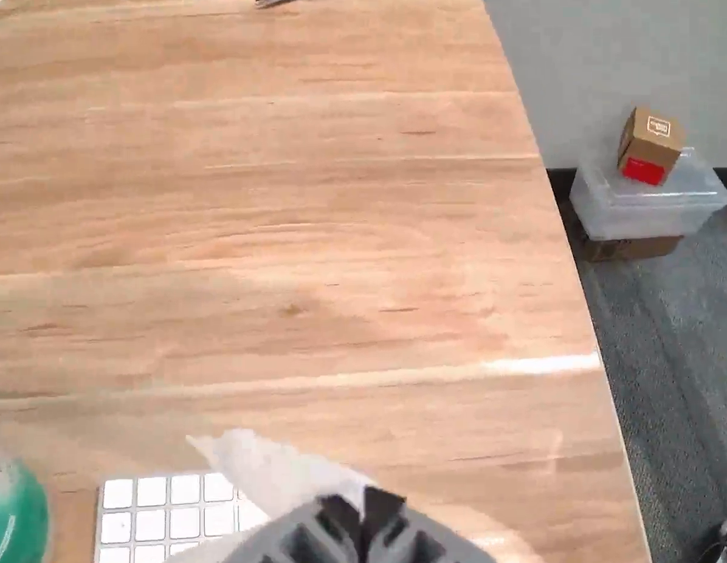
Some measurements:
**Question:** How do the surface at (633, 333) and the surface at (501, 388) compare, which is closer to the camera? Reply in plain English.
**Answer:** Out of the surface at (633, 333) and the surface at (501, 388), closest to the camera is the surface at (501, 388).

**Question:** what depth is the surface at (290, 203) at
[mm] Roughly is fine. Reply in plain English.
**Answer:** Looking through the camera, the surface at (290, 203) is about 458mm away.

**Question:** Is it the case that the surface at (610, 44) lies farther from the camera than the surface at (194, 532)? (Y/N)
**Answer:** Y

**Question:** Is the surface at (657, 150) further away from the camera than the surface at (351, 102)? (Y/N)
**Answer:** Y

